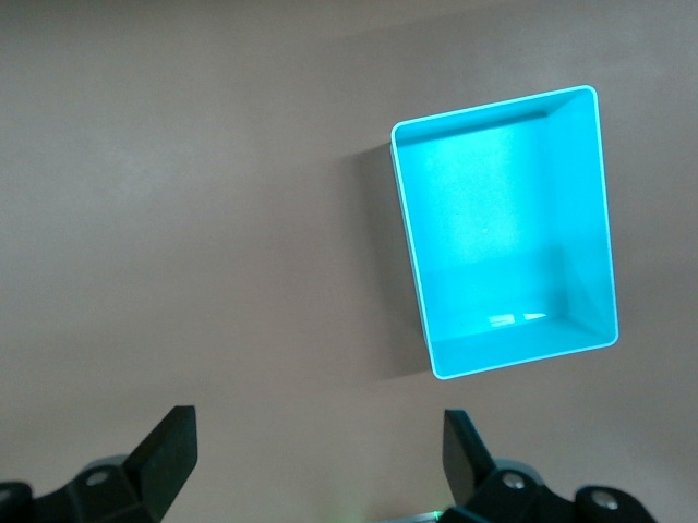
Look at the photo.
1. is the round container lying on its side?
No, the container is rectangular and sits upright with its open top facing the camera.
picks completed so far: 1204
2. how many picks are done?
1204 picks have been completed so far.
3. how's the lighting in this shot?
Soft and slightly dim, with a shadow left of the container
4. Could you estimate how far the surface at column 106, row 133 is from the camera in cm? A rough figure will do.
Looks like 57 centimeters.
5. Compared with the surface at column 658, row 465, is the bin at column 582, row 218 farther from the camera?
No
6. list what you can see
Bright blue bin, grey-beige surface, two black gripper fingers
